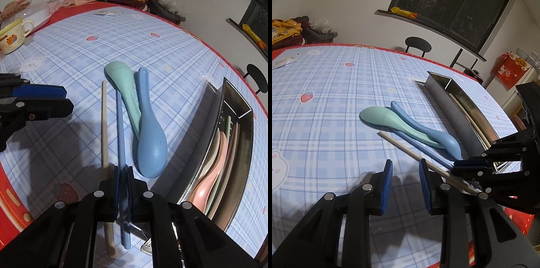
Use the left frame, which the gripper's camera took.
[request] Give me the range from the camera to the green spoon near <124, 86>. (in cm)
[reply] Around 15.6 centimeters.
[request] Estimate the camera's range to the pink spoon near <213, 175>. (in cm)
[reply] It's roughly 12.9 centimeters from the lens.
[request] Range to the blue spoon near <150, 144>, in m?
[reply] It's roughly 0.127 meters from the lens.
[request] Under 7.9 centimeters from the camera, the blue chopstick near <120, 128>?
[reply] Nope.
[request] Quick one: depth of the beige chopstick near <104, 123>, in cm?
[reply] It's 14.4 centimeters away.
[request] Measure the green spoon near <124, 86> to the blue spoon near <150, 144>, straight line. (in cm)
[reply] Looks like 8.2 centimeters.
